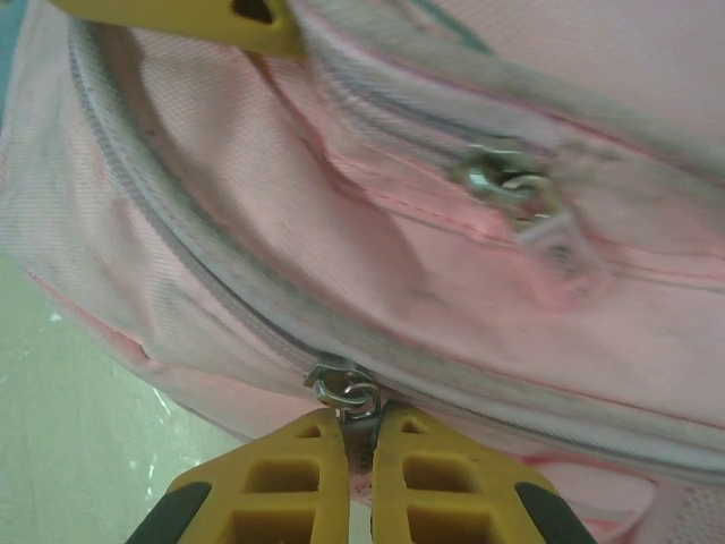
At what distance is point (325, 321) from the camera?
0.08 meters

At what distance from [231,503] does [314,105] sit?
6.1 centimetres

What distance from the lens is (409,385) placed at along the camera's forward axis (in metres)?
0.08

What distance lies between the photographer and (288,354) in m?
0.09

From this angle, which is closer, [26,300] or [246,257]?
[246,257]

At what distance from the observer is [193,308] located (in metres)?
0.08

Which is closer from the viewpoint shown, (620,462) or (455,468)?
(455,468)

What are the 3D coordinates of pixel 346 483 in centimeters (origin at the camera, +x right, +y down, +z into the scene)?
(-0.2, 3.1, 6.4)

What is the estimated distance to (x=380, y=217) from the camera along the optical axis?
0.08 metres

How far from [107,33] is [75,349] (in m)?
0.21

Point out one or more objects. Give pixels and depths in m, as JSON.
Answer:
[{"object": "metal zipper slider", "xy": [343, 388], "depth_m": 0.085}]

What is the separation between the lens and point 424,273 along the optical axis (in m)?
0.08

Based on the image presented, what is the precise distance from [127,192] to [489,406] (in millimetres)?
78

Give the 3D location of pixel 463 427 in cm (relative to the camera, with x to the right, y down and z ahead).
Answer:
(2.2, 3.3, 9.2)

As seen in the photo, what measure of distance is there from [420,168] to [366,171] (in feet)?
0.04

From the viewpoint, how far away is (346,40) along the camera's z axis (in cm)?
5.7

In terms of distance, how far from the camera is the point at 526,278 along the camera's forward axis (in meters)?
0.08

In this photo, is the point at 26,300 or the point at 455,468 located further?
the point at 26,300
